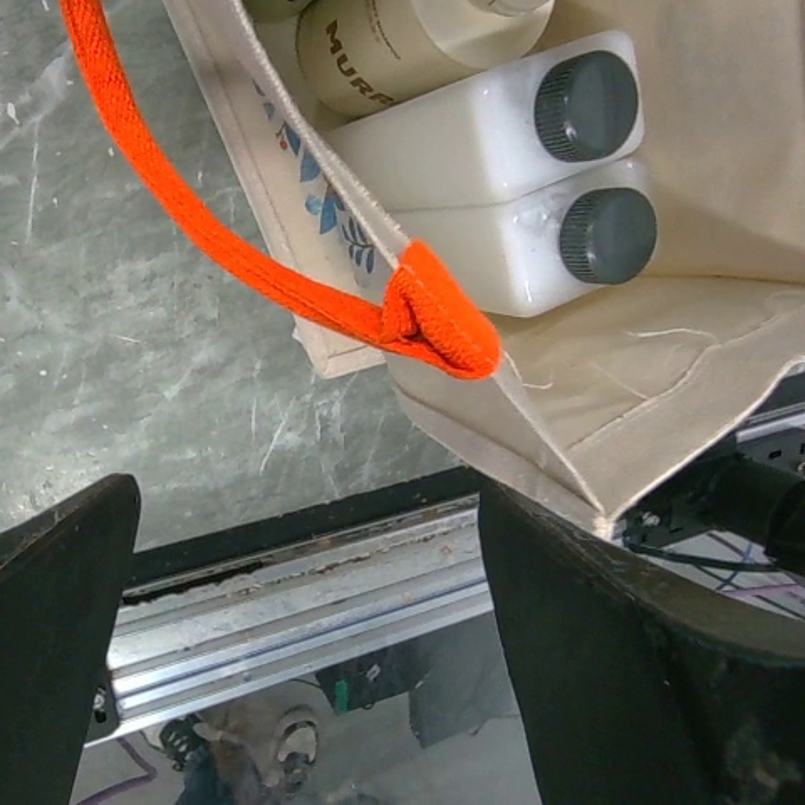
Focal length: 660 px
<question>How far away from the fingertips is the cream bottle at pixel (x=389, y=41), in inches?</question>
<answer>8.3 inches</answer>
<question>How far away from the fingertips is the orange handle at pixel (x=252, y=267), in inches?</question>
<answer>4.0 inches</answer>
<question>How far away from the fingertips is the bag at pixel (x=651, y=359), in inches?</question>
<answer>6.4 inches</answer>
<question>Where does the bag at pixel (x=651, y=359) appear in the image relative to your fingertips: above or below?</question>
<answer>above</answer>
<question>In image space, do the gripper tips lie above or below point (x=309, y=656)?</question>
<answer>above</answer>
